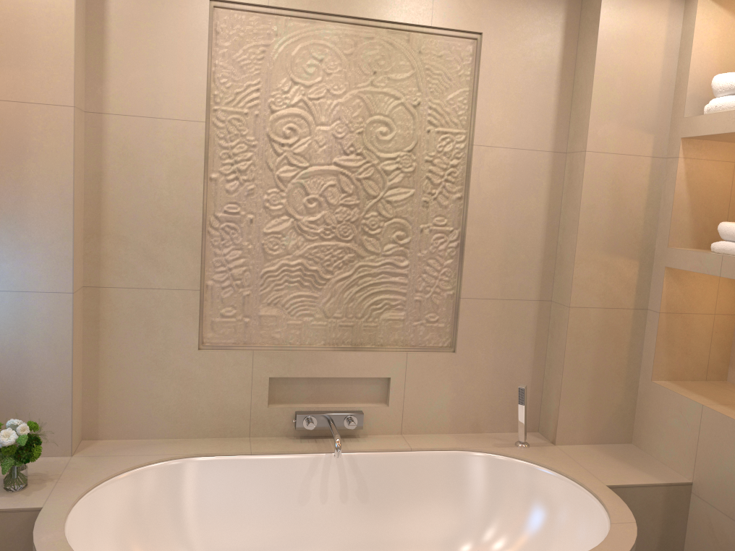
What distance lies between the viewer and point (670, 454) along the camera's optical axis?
8.46 ft

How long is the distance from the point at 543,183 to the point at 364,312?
941mm

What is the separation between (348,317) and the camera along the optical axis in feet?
8.71

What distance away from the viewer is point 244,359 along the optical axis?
101 inches

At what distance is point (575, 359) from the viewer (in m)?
2.70

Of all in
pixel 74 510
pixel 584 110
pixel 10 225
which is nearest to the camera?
pixel 74 510

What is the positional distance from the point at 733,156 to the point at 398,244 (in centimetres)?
143

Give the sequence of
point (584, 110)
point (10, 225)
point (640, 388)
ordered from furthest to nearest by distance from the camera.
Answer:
point (640, 388) → point (584, 110) → point (10, 225)

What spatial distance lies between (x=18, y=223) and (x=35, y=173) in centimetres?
18

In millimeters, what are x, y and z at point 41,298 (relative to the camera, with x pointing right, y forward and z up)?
(-1134, 2231, -79)

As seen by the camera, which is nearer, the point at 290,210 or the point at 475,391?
the point at 290,210

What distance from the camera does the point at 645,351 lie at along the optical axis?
2753 millimetres

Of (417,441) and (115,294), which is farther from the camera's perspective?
(417,441)

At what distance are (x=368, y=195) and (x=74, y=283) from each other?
1148 mm

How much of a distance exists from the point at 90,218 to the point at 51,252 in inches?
8.3

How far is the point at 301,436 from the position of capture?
2.65 meters

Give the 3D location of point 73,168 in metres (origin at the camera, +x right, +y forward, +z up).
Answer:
(-1.01, 2.20, 0.37)

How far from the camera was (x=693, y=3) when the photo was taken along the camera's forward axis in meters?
2.54

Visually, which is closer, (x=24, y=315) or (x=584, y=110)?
(x=24, y=315)

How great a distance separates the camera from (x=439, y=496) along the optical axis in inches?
102

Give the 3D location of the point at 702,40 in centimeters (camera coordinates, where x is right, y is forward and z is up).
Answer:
(133, 255, 93)

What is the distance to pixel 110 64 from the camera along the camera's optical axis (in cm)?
231

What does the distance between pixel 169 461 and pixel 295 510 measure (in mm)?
507
